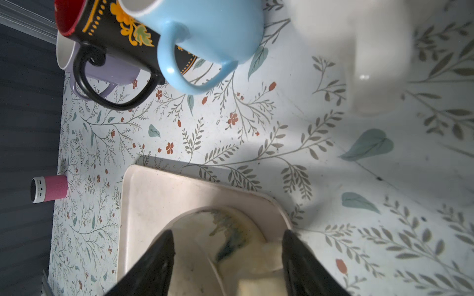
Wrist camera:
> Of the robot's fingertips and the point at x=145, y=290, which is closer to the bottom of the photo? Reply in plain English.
The point at x=145, y=290 is closer to the bottom edge than the robot's fingertips.
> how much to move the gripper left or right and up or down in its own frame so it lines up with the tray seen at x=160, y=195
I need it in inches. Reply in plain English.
Aligning the claw with the tray seen at x=160, y=195 in the gripper frame takes 3.9 inches left and 3.0 inches down.
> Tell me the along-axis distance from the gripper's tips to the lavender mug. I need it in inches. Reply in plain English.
Along the tool axis, the lavender mug sits beyond the tool tip by 8.2 inches.
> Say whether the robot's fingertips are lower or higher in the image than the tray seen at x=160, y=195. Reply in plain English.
The robot's fingertips are lower in the image.
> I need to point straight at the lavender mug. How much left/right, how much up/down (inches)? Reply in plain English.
Depth aside, aligning with the lavender mug needs a move of 6.8 inches left and 2.7 inches up.
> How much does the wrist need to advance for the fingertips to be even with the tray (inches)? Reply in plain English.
Along the tool axis, the tray sits beyond the tool tip by 4.6 inches.
